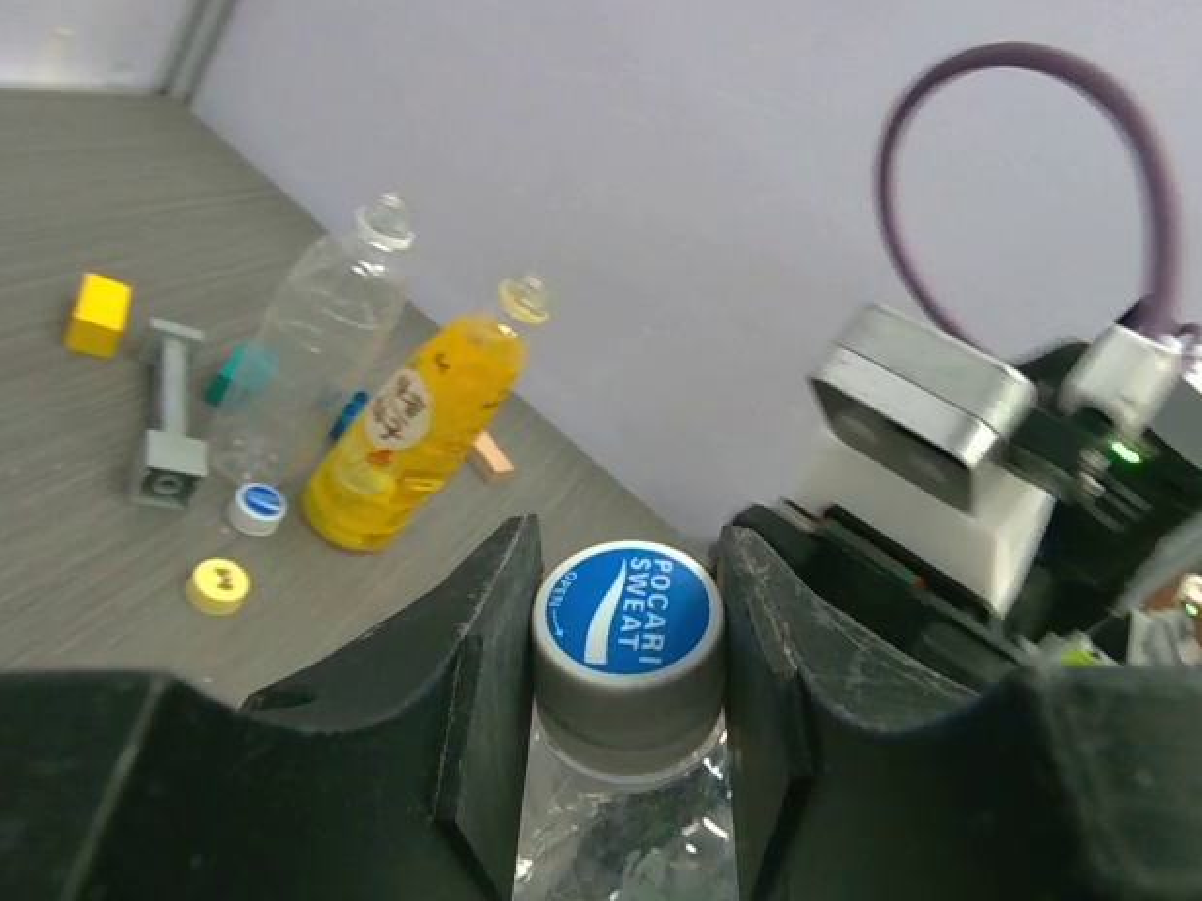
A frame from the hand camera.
Which border of the image, left or right, is nearer to the yellow cap at 215,589?
Answer: left
To centre the yellow bottle at 393,460 in the photo, should the yellow bottle at 393,460 be slid left or right, as seen from the camera?
Answer: right
